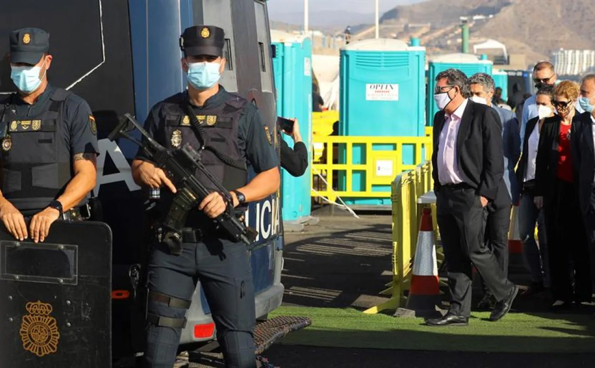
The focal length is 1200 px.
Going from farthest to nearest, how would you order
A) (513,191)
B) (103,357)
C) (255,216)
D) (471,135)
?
1. (513,191)
2. (471,135)
3. (255,216)
4. (103,357)

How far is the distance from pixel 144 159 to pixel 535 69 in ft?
19.2

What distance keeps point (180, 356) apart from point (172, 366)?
1474 mm

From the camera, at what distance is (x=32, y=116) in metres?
5.93

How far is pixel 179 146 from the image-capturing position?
564 cm

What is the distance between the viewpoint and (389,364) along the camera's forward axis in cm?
746

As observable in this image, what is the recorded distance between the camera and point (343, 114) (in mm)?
18500

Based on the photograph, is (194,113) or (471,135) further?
(471,135)

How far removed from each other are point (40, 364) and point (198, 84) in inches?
59.6

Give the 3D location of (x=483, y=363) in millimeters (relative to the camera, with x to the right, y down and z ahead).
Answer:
(1165, 1121, 7481)

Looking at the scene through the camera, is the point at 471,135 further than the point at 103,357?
Yes

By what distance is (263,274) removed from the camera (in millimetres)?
7219

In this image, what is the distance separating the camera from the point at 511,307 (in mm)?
9750

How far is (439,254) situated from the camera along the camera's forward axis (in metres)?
12.3

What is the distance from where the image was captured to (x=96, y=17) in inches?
249

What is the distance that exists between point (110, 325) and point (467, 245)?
3636mm

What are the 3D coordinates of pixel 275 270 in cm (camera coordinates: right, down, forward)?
(-14, 54, 750)

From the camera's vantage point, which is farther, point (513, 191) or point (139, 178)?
point (513, 191)

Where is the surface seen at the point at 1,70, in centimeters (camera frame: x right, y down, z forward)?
(-160, -61, 646)

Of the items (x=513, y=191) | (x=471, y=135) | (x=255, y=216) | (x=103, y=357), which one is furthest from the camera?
(x=513, y=191)

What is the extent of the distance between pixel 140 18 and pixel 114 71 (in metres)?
0.31

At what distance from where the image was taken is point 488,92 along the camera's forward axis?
380 inches

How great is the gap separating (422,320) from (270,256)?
77.7 inches
